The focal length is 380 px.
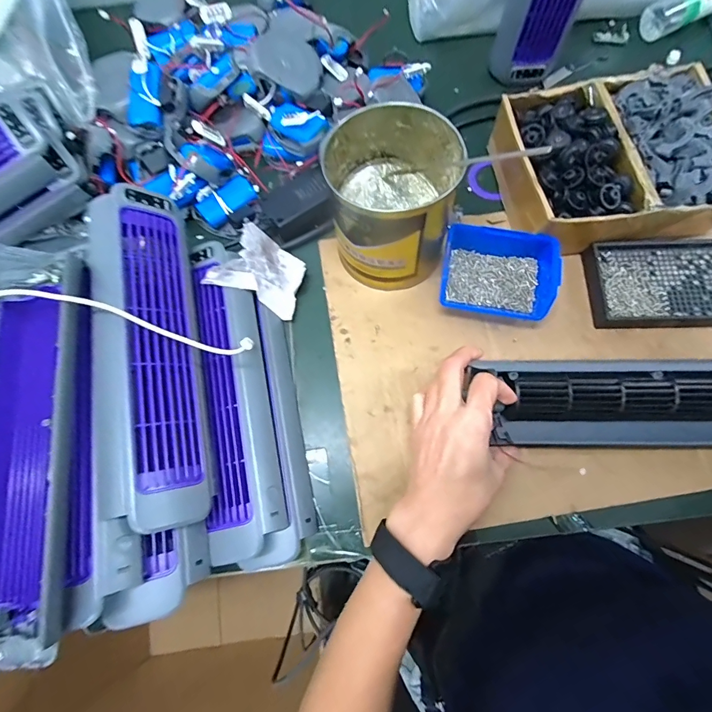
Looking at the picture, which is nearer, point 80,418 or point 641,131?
point 80,418

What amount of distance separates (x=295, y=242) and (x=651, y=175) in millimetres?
369

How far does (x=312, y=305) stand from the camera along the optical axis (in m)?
0.42

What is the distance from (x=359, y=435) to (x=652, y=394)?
25.7 cm

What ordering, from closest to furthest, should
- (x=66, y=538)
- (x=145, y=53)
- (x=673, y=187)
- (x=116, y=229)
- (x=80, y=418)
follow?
(x=66, y=538) < (x=80, y=418) < (x=116, y=229) < (x=673, y=187) < (x=145, y=53)

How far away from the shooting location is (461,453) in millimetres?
275

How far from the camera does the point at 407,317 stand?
1.341ft

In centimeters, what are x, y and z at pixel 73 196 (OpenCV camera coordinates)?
(-31.9, -18.0, 42.8)

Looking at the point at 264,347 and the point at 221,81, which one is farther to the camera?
the point at 221,81

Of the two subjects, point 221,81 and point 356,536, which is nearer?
point 356,536

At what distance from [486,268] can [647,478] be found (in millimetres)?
254

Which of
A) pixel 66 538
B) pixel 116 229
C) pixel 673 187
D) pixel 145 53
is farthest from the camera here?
pixel 145 53

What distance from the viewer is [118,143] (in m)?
0.44

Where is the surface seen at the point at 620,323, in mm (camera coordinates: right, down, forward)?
(270, -33, 388)

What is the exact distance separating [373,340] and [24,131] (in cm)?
39.4

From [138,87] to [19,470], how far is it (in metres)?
0.40

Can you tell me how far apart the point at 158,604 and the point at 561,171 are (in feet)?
1.68

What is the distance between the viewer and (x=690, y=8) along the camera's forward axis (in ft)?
1.60

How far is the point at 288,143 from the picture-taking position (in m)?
0.45

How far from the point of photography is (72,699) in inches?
27.78

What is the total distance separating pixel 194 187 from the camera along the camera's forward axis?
428mm

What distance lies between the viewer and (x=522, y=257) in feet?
1.32

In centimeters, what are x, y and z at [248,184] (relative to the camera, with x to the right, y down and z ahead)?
(-12.6, -20.2, 44.7)
